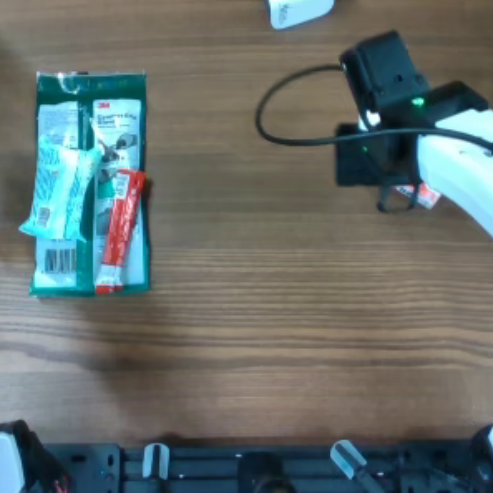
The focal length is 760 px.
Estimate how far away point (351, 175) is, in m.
0.803
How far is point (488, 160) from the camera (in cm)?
55.2
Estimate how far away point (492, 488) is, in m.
0.700
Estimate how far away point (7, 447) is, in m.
0.667
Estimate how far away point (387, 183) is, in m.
0.801
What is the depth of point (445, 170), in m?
0.588
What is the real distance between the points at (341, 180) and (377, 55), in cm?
16.0
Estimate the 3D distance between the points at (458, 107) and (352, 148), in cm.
20.0
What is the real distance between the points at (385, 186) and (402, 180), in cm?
1.9
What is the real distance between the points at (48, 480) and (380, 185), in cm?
44.5
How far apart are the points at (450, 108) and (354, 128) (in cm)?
19.8
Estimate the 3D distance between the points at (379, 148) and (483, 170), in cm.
12.0
